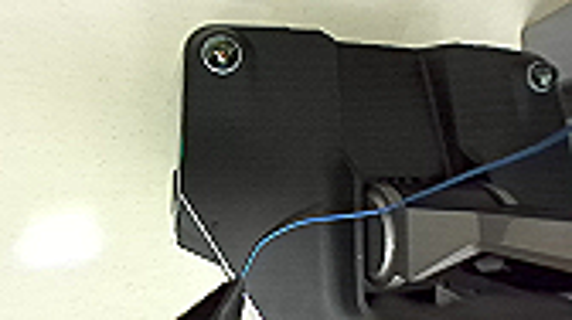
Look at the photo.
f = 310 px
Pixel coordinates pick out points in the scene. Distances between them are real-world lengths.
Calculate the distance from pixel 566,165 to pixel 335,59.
0.436 meters

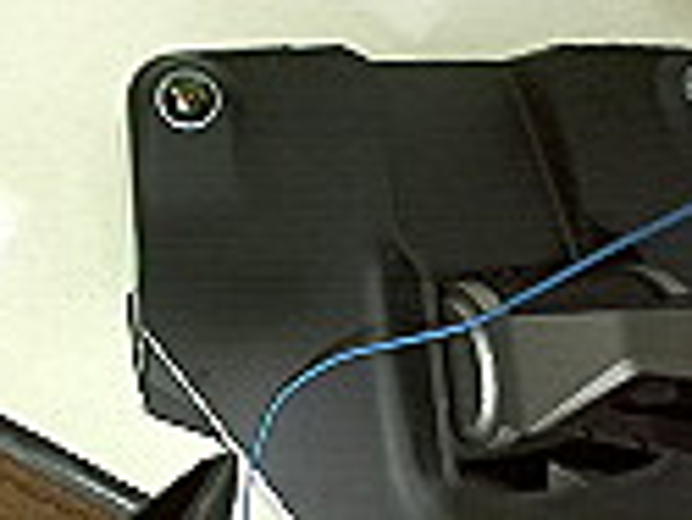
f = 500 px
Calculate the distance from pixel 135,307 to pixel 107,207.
0.338 meters

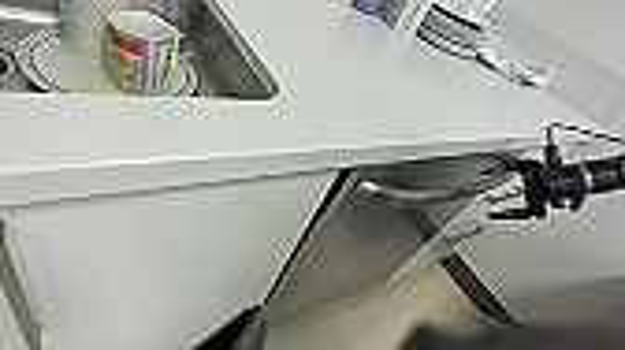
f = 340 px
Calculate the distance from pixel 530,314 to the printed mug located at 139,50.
1.647 meters

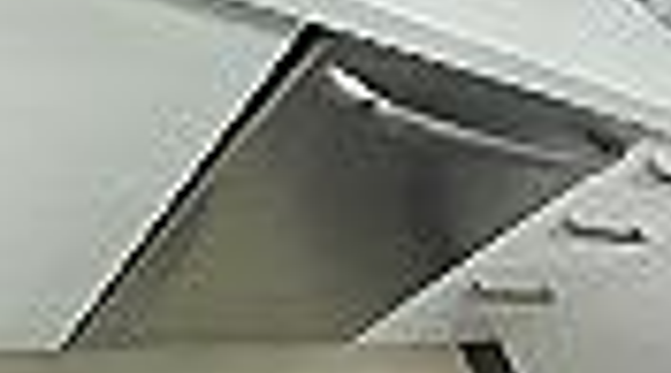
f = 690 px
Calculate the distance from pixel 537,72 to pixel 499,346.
1.131 meters

